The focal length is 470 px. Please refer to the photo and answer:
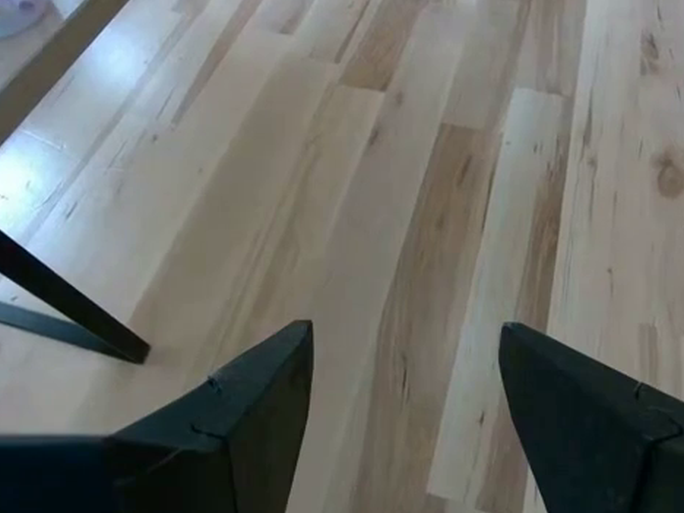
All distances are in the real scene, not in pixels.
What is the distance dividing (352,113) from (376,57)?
0.06m

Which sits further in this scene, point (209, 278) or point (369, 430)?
point (209, 278)

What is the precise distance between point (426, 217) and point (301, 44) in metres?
0.19

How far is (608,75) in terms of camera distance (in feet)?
1.11

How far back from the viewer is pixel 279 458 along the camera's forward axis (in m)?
0.08

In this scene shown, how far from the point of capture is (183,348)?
26.1 centimetres

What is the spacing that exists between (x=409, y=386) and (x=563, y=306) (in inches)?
3.82

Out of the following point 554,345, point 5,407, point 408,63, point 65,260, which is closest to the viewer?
point 554,345

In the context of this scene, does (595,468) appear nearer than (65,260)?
Yes

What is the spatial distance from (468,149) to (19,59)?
243mm

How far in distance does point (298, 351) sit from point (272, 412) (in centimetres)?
1.7

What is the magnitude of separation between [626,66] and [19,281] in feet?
1.30

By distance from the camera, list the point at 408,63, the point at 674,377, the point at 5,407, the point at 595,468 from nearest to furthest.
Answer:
the point at 595,468 → the point at 674,377 → the point at 5,407 → the point at 408,63

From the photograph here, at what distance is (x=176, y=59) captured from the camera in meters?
0.38

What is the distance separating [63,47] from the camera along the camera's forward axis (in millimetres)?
168

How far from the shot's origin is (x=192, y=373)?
9.98 inches

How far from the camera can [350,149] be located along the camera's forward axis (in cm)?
32.1

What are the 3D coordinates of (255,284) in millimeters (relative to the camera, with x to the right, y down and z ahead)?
(-50, 16, 277)

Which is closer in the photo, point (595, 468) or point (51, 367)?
point (595, 468)

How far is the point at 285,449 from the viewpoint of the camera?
8.2 centimetres

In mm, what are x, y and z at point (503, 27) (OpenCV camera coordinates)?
(129, -184, 372)

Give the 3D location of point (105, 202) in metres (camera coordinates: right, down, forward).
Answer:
(-0.151, -0.035, 0.314)

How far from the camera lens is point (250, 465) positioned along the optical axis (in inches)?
2.53
